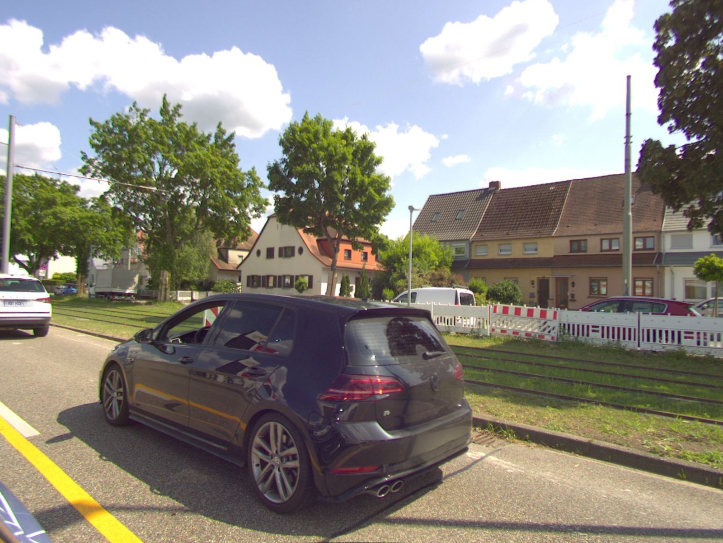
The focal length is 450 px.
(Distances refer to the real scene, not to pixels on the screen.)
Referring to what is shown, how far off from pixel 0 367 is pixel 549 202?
115ft

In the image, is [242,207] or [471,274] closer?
[242,207]

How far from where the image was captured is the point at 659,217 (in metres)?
28.7

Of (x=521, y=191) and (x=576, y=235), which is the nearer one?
(x=576, y=235)

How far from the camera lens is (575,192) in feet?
112

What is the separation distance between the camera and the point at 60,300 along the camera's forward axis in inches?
441

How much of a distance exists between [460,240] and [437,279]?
7362mm

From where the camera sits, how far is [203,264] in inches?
1977

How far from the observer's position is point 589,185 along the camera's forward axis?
34.2 meters

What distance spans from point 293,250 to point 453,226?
1513cm

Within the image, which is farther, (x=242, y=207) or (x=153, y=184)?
(x=153, y=184)

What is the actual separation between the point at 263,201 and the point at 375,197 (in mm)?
18267

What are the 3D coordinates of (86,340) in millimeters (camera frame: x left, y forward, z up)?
(7252, 11794, -1776)

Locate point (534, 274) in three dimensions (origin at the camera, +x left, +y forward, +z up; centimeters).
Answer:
(-1233, 3226, -24)

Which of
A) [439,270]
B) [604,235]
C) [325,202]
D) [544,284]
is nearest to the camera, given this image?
[325,202]

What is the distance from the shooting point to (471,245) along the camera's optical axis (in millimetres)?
35758

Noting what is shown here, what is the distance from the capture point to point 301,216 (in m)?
21.0

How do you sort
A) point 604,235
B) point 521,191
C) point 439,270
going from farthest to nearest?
point 521,191 > point 439,270 > point 604,235

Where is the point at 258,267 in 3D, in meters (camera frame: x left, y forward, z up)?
(10.72, 46.96, 0.46)

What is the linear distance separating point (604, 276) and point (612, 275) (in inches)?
16.8

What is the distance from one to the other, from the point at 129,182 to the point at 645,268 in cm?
3380

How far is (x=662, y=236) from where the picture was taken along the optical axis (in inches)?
1086

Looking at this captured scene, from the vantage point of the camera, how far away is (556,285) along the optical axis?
1238 inches
